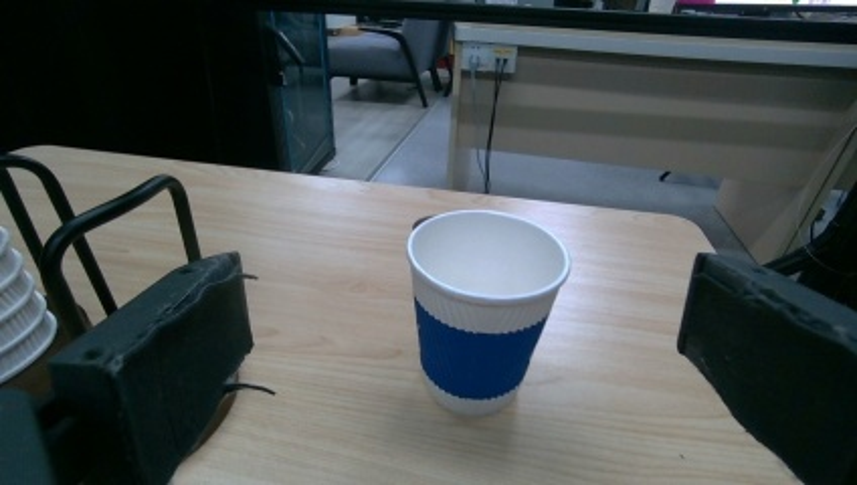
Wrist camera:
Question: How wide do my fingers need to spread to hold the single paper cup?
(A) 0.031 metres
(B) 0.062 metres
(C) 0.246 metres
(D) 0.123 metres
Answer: B

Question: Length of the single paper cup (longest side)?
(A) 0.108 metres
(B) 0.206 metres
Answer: A

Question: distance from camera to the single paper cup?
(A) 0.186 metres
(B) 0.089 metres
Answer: A

